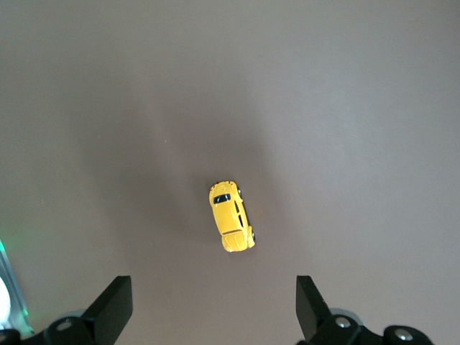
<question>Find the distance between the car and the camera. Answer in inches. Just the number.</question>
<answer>15.3</answer>
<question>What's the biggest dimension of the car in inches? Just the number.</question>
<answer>4.2</answer>
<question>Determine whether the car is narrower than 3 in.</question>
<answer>yes</answer>
